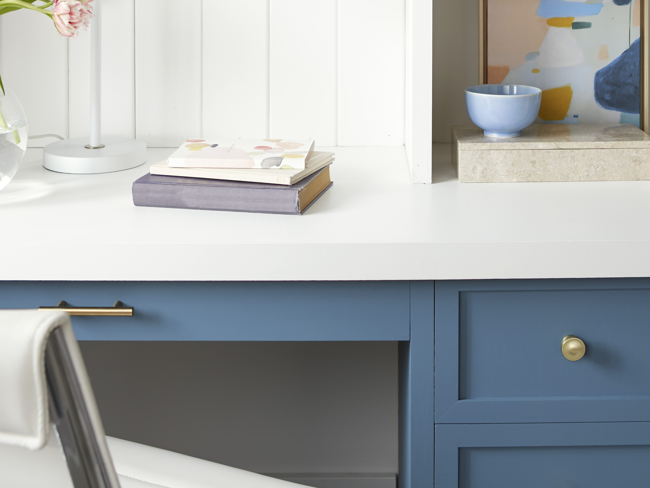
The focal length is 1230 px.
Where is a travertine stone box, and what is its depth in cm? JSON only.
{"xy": [552, 154], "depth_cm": 177.2}
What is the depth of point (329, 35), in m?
2.004
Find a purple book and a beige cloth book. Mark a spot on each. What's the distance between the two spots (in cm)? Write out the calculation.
Purple book: pixel (230, 193), depth ≈ 164.6 cm
Beige cloth book: pixel (247, 172), depth ≈ 165.2 cm
Gap in the image plane ≈ 3.5 cm
Depth gap = 165.2 - 164.6 = 0.6 cm
Total distance = √(gap in the image plane² + depth gap²) = √(3.5² + 0.6²) = 3.6 cm
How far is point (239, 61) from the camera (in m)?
2.007
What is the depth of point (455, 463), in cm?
154.2
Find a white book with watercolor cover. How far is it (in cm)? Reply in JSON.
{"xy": [243, 154], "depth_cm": 169.7}
